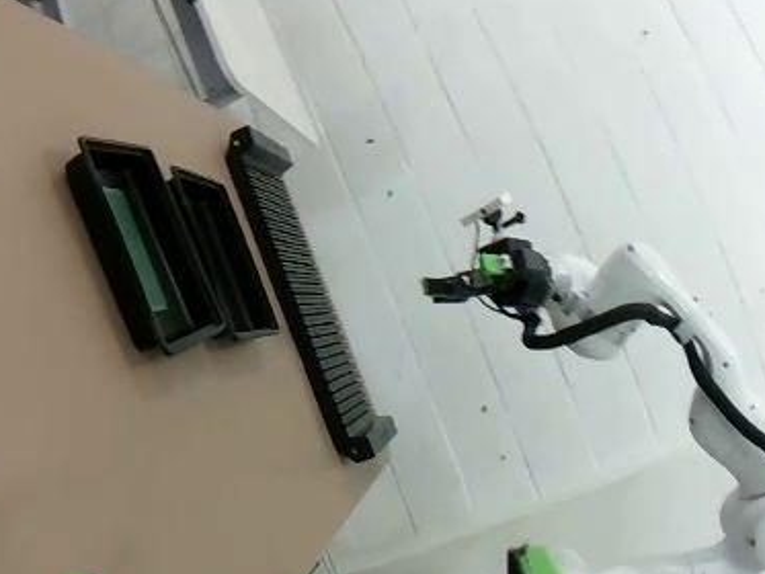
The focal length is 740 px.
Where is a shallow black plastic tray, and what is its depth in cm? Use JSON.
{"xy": [224, 242], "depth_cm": 82.5}
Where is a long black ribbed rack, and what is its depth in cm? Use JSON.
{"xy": [361, 433], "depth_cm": 97.5}
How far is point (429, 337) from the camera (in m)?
2.14
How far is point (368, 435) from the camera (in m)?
0.95
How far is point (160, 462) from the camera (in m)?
0.55
